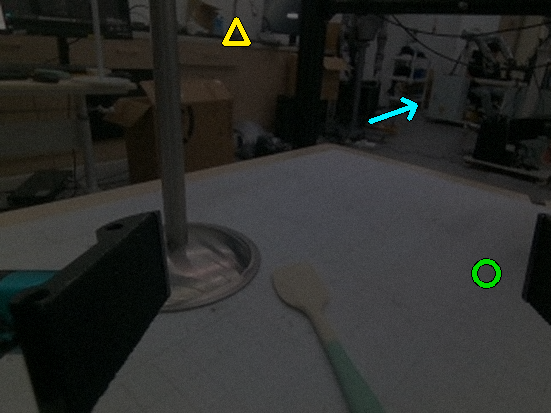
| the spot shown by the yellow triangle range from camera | 3.36 m. |
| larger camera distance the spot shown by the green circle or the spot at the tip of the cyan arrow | The spot at the tip of the cyan arrow. |
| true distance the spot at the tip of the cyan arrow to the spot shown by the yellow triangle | 3.34 m. |
